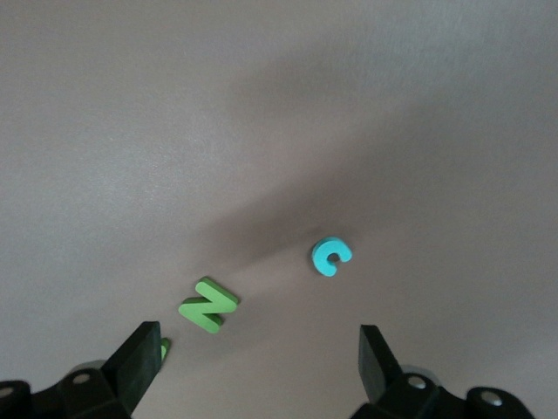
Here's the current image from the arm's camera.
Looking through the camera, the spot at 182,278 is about 0.231 m away.
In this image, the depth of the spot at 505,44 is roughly 0.207 m.
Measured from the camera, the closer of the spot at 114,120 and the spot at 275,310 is the spot at 114,120.
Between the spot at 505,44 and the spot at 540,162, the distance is 0.082 m.
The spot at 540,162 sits 0.226 m from the camera.
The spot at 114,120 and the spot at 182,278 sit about 0.110 m from each other.
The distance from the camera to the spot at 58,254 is 0.222 m.
